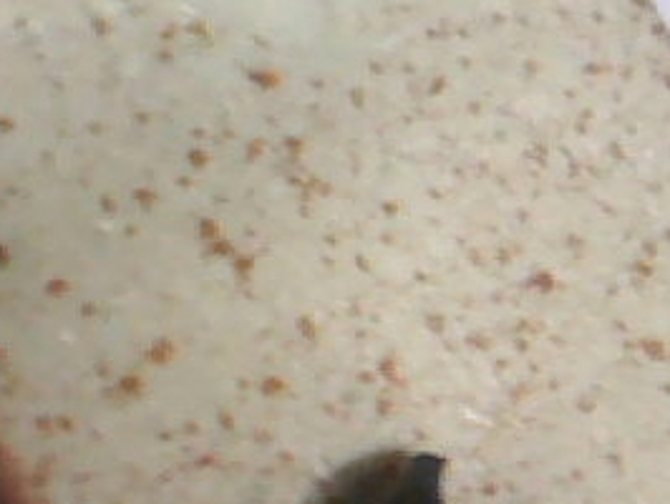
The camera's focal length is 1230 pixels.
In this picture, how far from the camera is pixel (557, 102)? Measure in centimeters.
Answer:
15 centimetres.
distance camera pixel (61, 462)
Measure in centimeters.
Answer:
12 centimetres.
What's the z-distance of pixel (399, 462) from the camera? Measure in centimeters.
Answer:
13 centimetres.
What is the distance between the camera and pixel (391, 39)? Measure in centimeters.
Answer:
14 centimetres.
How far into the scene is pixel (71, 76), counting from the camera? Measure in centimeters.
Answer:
12 centimetres.
